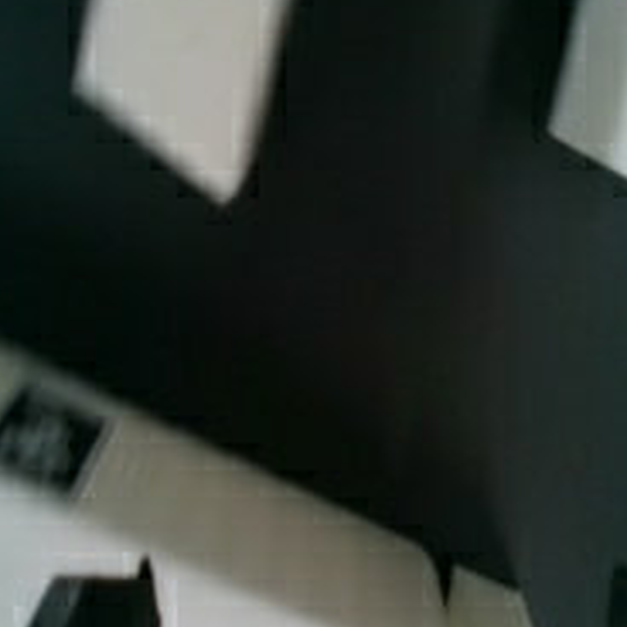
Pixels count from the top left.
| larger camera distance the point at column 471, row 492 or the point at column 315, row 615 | The point at column 471, row 492 |
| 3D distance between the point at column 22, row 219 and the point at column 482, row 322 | 11.7 cm |
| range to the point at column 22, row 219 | 13.8 cm |
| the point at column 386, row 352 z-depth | 14.2 cm |
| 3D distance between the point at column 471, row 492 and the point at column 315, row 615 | 5.1 cm |
